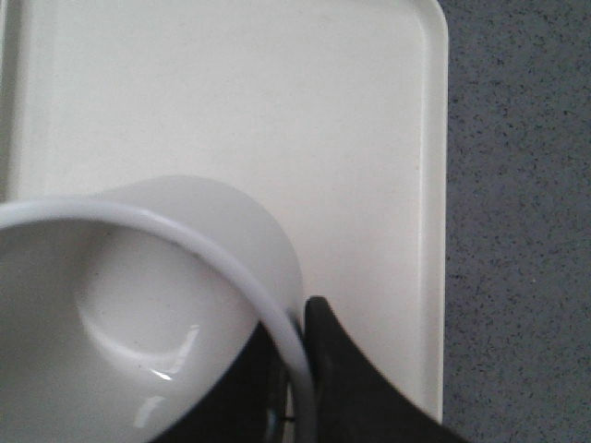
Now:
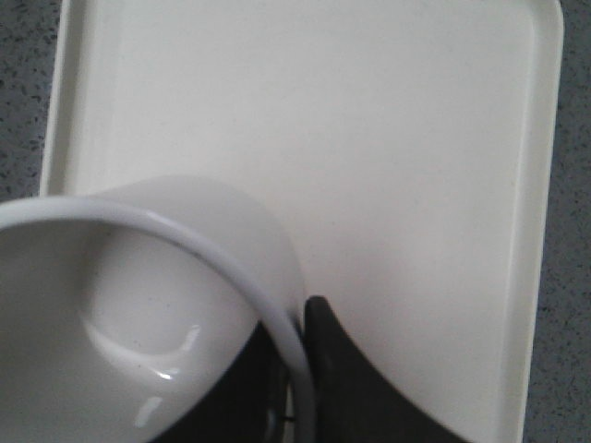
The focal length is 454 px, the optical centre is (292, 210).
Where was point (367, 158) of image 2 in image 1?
[287, 153]
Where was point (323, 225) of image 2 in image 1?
[252, 214]
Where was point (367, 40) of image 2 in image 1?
[280, 51]
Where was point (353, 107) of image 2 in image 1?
[271, 109]
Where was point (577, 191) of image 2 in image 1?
[476, 172]
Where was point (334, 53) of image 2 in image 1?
[251, 63]
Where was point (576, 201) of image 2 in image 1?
[476, 181]
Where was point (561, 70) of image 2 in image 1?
[453, 69]
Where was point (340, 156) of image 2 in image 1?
[263, 153]
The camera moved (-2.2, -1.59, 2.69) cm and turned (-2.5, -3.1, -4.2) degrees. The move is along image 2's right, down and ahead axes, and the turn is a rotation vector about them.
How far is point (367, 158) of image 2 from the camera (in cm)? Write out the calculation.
In image 1: (287, 153)
Lens distortion: small
Corrected for the turn = (287, 153) rotated by (2.5, 3.1, 4.2) degrees = (317, 133)
Disparity in x = 317 - 367 = -50 px
Pixels from centre = 317 - 292 = 25 px
Depth = (focal length * move right - pixels from centre * move ahead) / disparity = (454 * (-2.2) - 25 * 2.69) / (-50) = (-998.8 - 67.25) / (-50) = -1066.05 / (-50) = 21.3 cm
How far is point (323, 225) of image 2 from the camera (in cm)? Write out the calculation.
In image 1: (252, 214)
Lens distortion: small
Corrected for the turn = (252, 214) rotated by (2.5, 3.1, 4.2) degrees = (277, 192)
Disparity in x = 277 - 323 = -46 px
Pixels from centre = 277 - 292 = -15 px
Depth = (focal length * move right - pixels from centre * move ahead) / disparity = (454 * (-2.2) - (-15) * 2.69) / (-46) = (-998.8 - (-40.35)) / (-46) = -958.45 / (-46) = 20.8 cm
